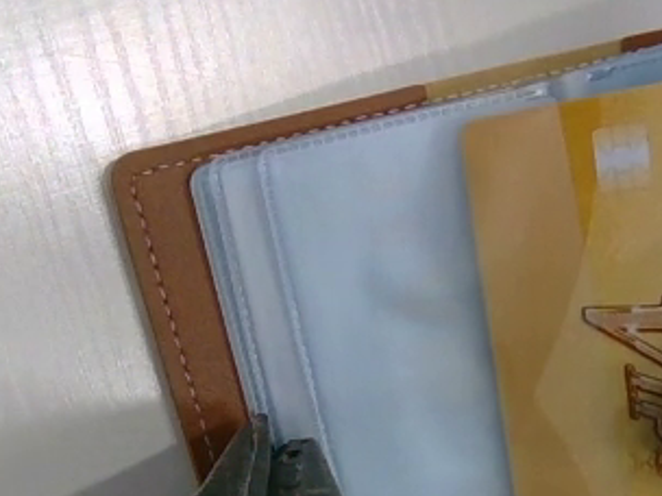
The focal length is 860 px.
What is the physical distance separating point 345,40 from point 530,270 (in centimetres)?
5.7

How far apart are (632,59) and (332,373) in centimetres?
7.3

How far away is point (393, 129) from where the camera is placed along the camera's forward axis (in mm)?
149

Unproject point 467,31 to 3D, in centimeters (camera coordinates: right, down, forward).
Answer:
(2.8, -4.4, 18.1)

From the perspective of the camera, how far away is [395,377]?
150 mm

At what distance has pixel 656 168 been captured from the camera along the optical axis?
139 mm

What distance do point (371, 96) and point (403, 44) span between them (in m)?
0.015

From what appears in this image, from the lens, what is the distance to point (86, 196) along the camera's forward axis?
139 mm

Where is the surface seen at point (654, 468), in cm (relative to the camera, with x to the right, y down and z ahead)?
(5.6, 3.8, 14.4)

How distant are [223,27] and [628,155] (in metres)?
0.072

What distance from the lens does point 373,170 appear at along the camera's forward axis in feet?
0.486

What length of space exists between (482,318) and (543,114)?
3.6cm

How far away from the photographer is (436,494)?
153 mm

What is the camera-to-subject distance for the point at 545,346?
0.147 meters

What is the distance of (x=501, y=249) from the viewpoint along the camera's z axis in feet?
0.482

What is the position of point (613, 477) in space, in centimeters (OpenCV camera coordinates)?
(5.0, 4.0, 14.6)

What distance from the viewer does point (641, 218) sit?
140mm
